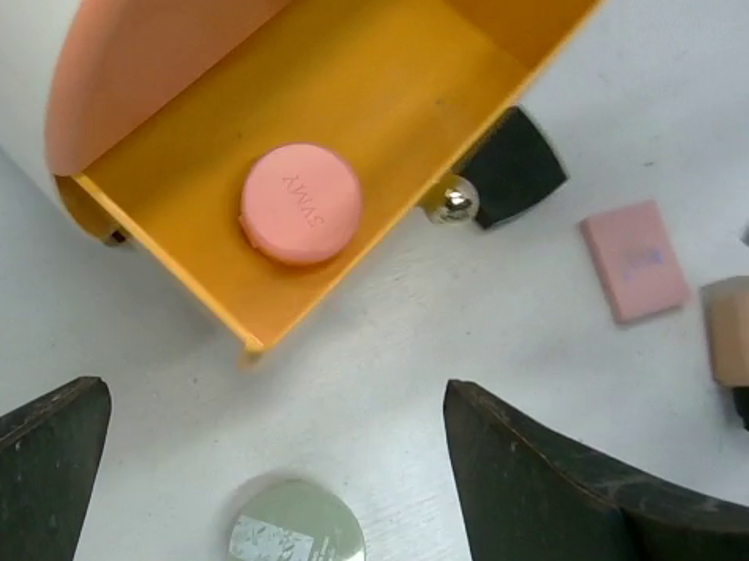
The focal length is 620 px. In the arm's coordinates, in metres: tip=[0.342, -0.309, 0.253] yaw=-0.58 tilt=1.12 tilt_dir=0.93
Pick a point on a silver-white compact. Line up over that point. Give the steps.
Silver-white compact: at (295, 549)
Spot straight below the gripper: (243, 438)
Offset right in the image ≈ 0.030 m
Offset up in the image ≈ -0.062 m
Image right, in the arm's axes = (cos(yaw), sin(yaw)) = (cos(-0.58), sin(-0.58)) = (0.836, -0.548)
Image up, in the arm's axes = (-sin(yaw), cos(yaw)) = (0.548, 0.836)
Move = offset right * image right + offset up * image up = 0.030 * (0.836, -0.548) + (-0.062) * (0.548, 0.836) = (-0.009, -0.068) m
Target = tip + move = (0.342, -0.309) + (-0.009, -0.068) = (0.333, -0.377) m
Distance to move = sqrt((-0.009)^2 + (-0.068)^2) = 0.069 m
Already lined up (within 0.02 m)? 0.069 >= 0.02, so no
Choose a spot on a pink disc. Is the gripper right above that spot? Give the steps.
Pink disc: at (300, 202)
Spot straight below the gripper: (243, 438)
Offset right in the image ≈ 0.019 m
Offset up in the image ≈ 0.096 m
Image right, in the arm's axes = (cos(yaw), sin(yaw)) = (cos(-0.58), sin(-0.58)) = (0.836, -0.548)
Image up, in the arm's axes = (-sin(yaw), cos(yaw)) = (0.548, 0.836)
Move = offset right * image right + offset up * image up = 0.019 * (0.836, -0.548) + 0.096 * (0.548, 0.836) = (0.068, 0.070) m
Target = tip + move = (0.342, -0.309) + (0.068, 0.070) = (0.410, -0.239) m
Distance to move = sqrt(0.068^2 + 0.070^2) = 0.098 m
Lined up (within 0.02 m)? 0.098 >= 0.02, so no
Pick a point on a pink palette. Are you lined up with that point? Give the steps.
Pink palette: at (634, 260)
Spot straight below the gripper: (243, 438)
Offset right in the image ≈ 0.254 m
Offset up in the image ≈ 0.116 m
Image right, in the arm's axes = (cos(yaw), sin(yaw)) = (cos(-0.58), sin(-0.58)) = (0.836, -0.548)
Image up, in the arm's axes = (-sin(yaw), cos(yaw)) = (0.548, 0.836)
Move = offset right * image right + offset up * image up = 0.254 * (0.836, -0.548) + 0.116 * (0.548, 0.836) = (0.276, -0.042) m
Target = tip + move = (0.342, -0.309) + (0.276, -0.042) = (0.618, -0.351) m
Distance to move = sqrt(0.276^2 + (-0.042)^2) = 0.279 m
Lined up (within 0.02 m)? 0.279 >= 0.02, so no
